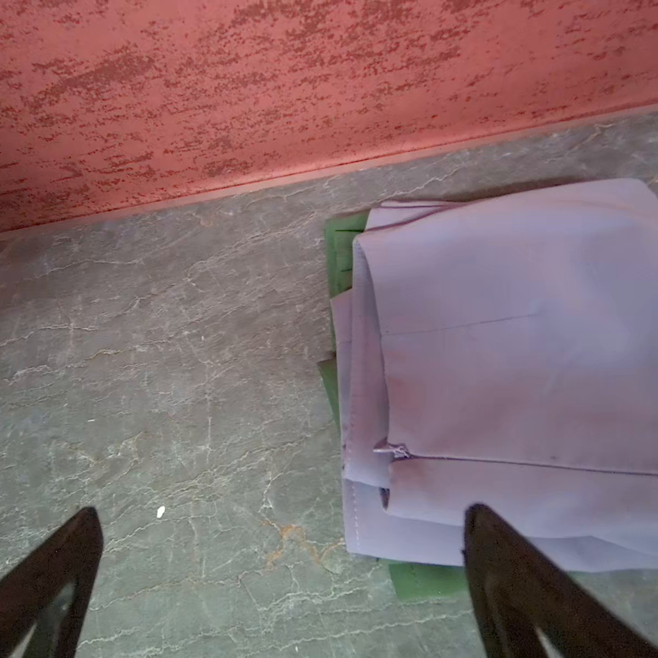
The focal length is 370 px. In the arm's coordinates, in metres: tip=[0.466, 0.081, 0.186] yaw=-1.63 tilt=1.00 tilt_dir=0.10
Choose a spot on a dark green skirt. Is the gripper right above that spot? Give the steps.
Dark green skirt: pixel (423, 580)
Where the gripper would land: (340, 541)
Gap right in the picture ≈ 0.047 m
Gap up in the picture ≈ -0.018 m
Picture right, in the arm's axes = (cos(yaw), sin(yaw)) = (cos(-1.63), sin(-1.63)) = (-0.059, -0.998)
Picture up, in the arm's axes = (-sin(yaw), cos(yaw)) = (0.998, -0.059)
Move = gap right * picture right + gap up * picture up = 0.047 * (-0.059, -0.998) + (-0.018) * (0.998, -0.059) = (-0.021, -0.046) m
Goal = tip + move = (0.466, 0.081) + (-0.021, -0.046) = (0.445, 0.035) m
Distance to move = sqrt((-0.021)^2 + (-0.046)^2) = 0.051 m
Lined up (within 0.02 m)? 0.051 >= 0.02, so no
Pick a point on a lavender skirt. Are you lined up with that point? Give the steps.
Lavender skirt: pixel (554, 353)
Where the gripper would land: (340, 541)
Gap right in the picture ≈ 0.131 m
Gap up in the picture ≈ 0.087 m
Picture right, in the arm's axes = (cos(yaw), sin(yaw)) = (cos(-1.63), sin(-1.63)) = (-0.059, -0.998)
Picture up, in the arm's axes = (-sin(yaw), cos(yaw)) = (0.998, -0.059)
Move = gap right * picture right + gap up * picture up = 0.131 * (-0.059, -0.998) + 0.087 * (0.998, -0.059) = (0.079, -0.136) m
Goal = tip + move = (0.466, 0.081) + (0.079, -0.136) = (0.545, -0.055) m
Distance to move = sqrt(0.079^2 + (-0.136)^2) = 0.157 m
Lined up (within 0.02 m)? 0.157 >= 0.02, so no
